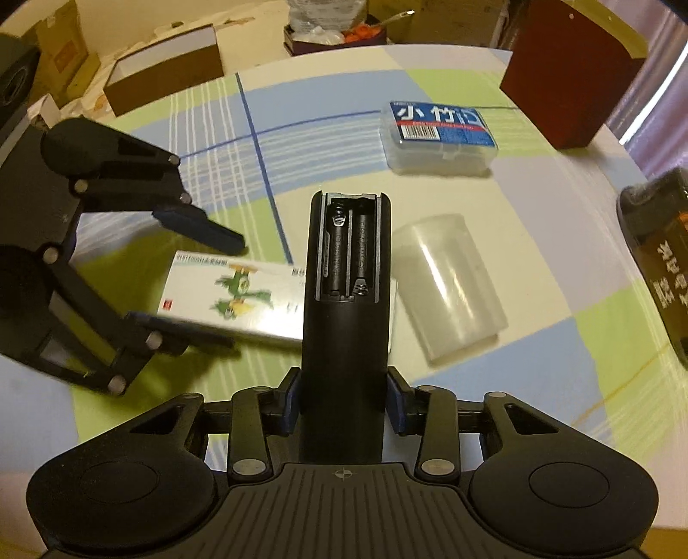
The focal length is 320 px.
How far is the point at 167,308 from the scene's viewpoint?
142 mm

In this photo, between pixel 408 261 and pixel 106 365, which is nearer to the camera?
pixel 106 365

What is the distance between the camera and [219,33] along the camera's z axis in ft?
2.680

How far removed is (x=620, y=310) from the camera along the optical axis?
0.613 ft

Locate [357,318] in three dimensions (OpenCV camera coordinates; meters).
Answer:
(0.005, 0.007, 0.115)

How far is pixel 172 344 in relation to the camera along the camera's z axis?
0.129 meters

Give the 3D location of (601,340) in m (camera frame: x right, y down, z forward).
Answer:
(0.187, 0.030, 0.177)

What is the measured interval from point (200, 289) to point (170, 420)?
0.086m

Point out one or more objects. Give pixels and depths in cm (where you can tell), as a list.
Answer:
- black remote [346,310]: 11.5 cm
- clear plastic sleeve [447,284]

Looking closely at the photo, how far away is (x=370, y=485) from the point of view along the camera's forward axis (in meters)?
0.054

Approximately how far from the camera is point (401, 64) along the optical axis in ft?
0.914

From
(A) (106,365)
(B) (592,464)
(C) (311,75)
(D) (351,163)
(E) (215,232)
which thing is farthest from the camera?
(C) (311,75)

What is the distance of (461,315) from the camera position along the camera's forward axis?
16.7cm

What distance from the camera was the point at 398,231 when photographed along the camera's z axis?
183mm

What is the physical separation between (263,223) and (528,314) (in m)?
0.176

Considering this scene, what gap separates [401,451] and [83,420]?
18.2 cm

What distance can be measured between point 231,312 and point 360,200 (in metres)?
0.078

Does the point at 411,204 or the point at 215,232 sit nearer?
the point at 215,232
